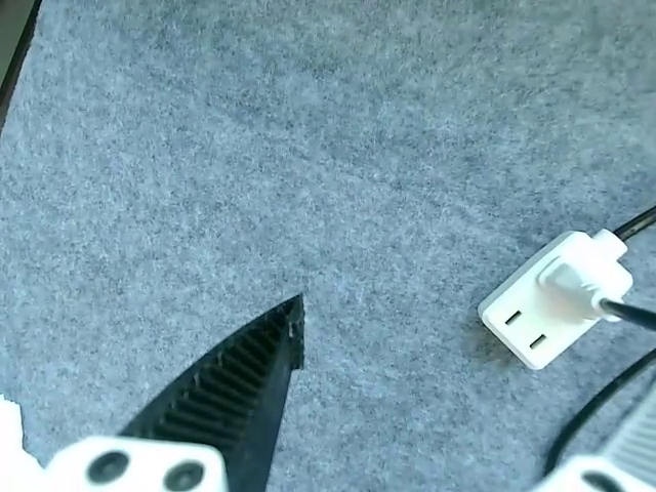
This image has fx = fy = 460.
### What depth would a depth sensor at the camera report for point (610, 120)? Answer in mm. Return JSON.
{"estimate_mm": 179}

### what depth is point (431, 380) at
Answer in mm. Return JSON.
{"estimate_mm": 197}

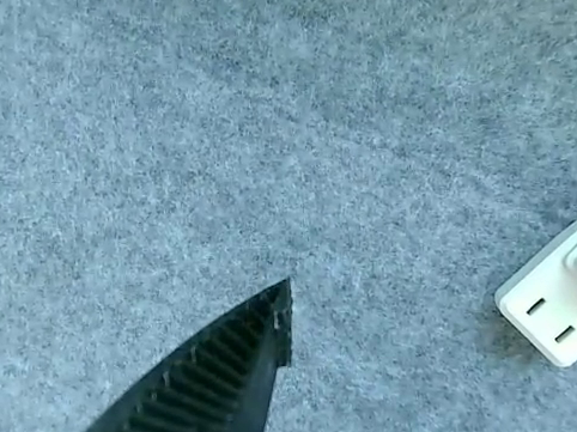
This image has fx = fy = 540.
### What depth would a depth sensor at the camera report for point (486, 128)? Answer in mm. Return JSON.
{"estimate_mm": 189}

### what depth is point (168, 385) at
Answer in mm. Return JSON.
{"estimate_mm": 97}

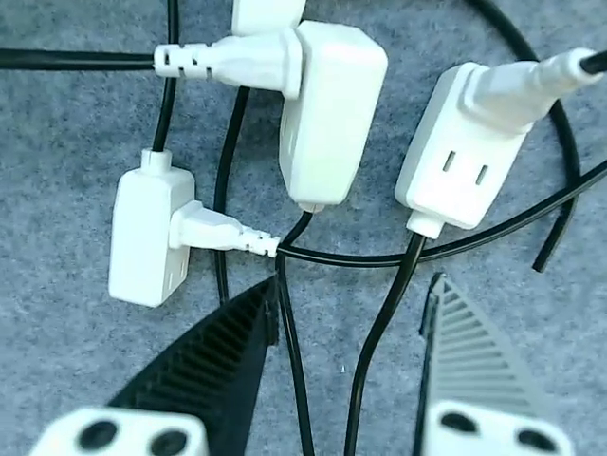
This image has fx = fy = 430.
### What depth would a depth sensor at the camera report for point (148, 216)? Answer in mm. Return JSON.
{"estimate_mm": 148}

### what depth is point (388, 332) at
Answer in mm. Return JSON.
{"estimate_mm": 187}

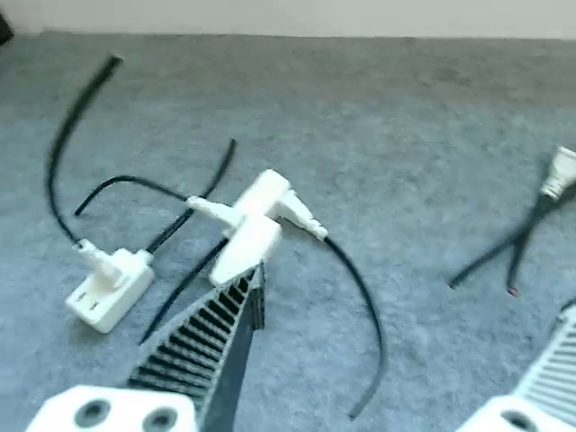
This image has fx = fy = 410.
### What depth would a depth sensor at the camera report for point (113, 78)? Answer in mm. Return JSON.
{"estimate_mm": 430}

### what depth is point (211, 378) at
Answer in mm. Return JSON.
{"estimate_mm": 86}

